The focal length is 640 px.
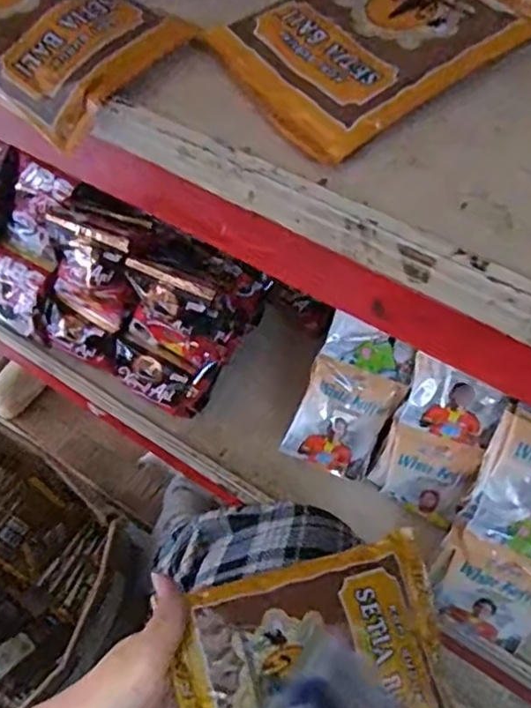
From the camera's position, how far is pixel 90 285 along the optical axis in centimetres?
61.1

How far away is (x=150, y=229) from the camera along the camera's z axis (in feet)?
1.964

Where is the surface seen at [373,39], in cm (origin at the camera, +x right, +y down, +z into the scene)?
(5.2, -15.4, 32.4)

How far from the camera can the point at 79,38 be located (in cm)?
31.6

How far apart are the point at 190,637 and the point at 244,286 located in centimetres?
37.0

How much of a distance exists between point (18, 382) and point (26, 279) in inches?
20.34

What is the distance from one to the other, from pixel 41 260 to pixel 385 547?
44.0 centimetres

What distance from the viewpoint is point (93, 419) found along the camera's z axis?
1.129 metres

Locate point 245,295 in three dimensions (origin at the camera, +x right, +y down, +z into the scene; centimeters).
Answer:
(-2.1, -5.9, 65.7)

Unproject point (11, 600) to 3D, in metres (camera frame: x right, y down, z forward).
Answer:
(-0.386, 0.374, 0.943)

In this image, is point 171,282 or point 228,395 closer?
point 171,282

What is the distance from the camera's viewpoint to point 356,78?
31.0cm

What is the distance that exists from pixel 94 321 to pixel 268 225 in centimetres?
37.8

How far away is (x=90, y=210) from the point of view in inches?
24.08

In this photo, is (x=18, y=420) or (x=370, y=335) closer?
(x=370, y=335)

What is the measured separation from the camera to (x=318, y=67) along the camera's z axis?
317 mm

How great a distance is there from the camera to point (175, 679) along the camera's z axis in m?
0.358

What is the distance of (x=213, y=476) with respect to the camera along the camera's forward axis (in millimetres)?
629

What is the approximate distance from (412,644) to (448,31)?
0.339 metres

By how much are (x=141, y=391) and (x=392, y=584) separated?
32.9cm

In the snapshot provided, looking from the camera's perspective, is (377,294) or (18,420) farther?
(18,420)

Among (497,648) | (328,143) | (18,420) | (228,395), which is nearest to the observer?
(328,143)

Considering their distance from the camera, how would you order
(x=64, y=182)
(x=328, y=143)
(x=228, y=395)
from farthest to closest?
1. (x=228, y=395)
2. (x=64, y=182)
3. (x=328, y=143)
